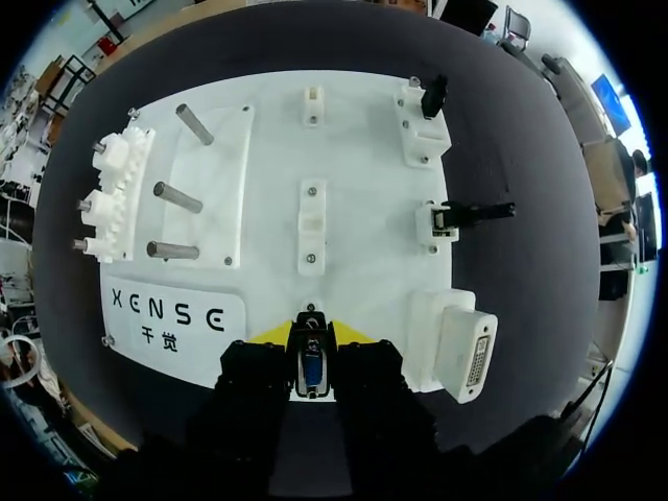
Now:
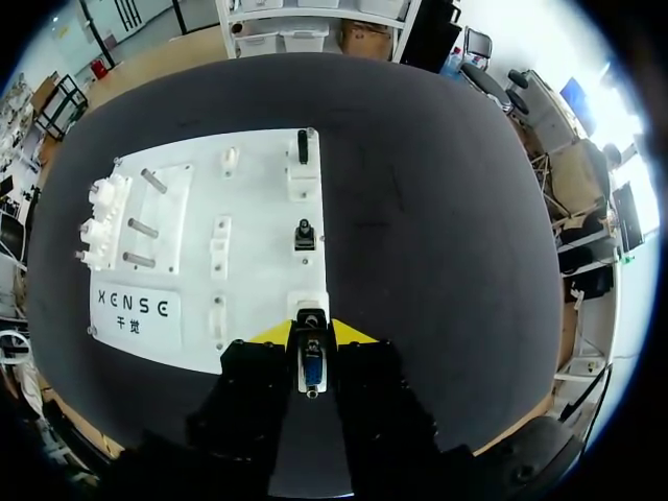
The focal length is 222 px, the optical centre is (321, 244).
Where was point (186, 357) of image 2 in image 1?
hidden
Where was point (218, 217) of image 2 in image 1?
[306, 180]
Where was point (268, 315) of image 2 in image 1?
[385, 324]
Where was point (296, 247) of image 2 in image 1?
[434, 230]
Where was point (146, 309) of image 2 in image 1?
[187, 319]
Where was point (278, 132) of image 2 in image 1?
[372, 76]
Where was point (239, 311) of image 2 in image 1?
[342, 320]
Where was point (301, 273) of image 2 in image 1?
[427, 266]
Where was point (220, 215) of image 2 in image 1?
[309, 177]
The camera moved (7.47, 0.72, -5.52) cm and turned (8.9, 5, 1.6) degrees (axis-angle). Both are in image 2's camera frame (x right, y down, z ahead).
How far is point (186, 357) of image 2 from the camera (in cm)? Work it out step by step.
Match in image 1: hidden, so can't triangulate
Depth ≈ 16.0 cm
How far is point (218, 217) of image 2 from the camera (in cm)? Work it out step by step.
Match in image 1: (306, 180)
Lens distortion: too large to triangulate
Depth ≈ 19.4 cm
